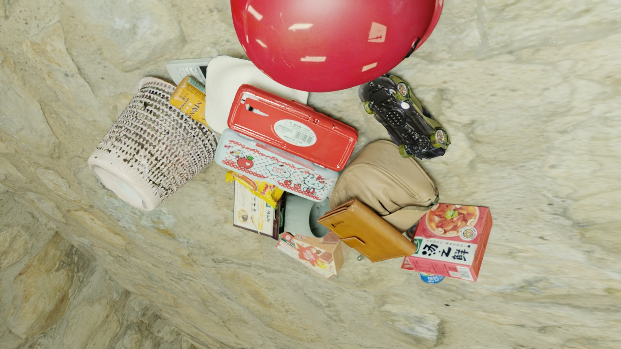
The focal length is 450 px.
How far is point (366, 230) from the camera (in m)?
0.704
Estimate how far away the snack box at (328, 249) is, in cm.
96.4
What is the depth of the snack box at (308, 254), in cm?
109.7
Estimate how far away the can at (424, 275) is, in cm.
82.5
